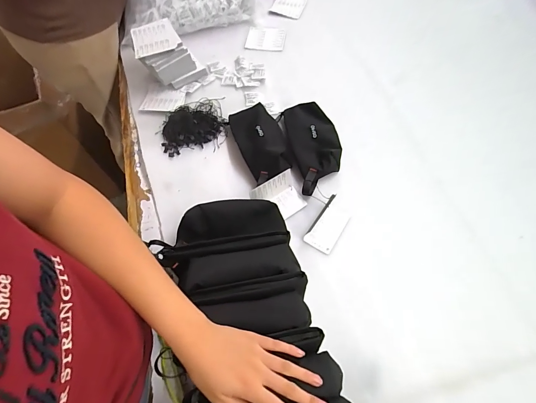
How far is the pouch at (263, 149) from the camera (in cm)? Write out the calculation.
Endpoints: (243, 109), (277, 175)
True span ≈ 15.2 cm
Span in pixels = √((277 − 243)² + (175 − 109)²) = 74 px
Focal length ≈ 310 px
Depth = focal length × true span / span in pixels = 310 × 15.2 / 74 = 63.7 cm
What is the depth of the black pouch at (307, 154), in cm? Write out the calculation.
Endpoints: (283, 111), (311, 195)
True span ≈ 18.1 cm
Span in pixels = √((311 − 283)² + (195 − 111)²) = 89 px
Depth = focal length × true span / span in pixels = 310 × 18.1 / 89 = 63.0 cm
